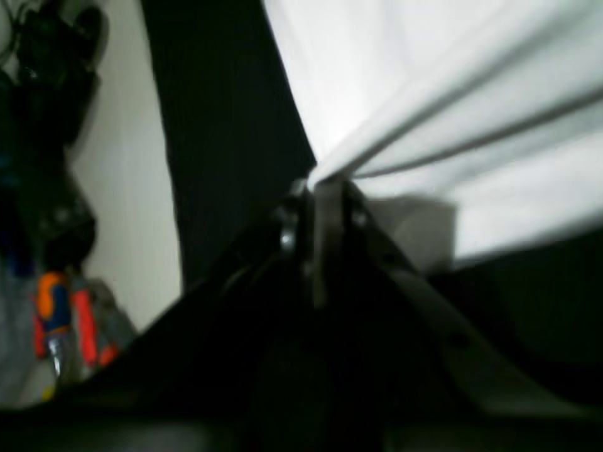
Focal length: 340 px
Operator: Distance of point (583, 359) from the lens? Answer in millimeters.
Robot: 124 millimeters
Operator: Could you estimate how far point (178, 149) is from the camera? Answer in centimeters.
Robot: 29.6 centimeters
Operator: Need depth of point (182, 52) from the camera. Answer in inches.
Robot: 11.8 inches
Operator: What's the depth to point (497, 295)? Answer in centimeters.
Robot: 14.2 centimeters
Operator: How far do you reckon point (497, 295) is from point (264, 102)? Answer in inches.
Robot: 7.2 inches
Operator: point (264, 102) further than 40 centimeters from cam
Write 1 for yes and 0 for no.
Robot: 0
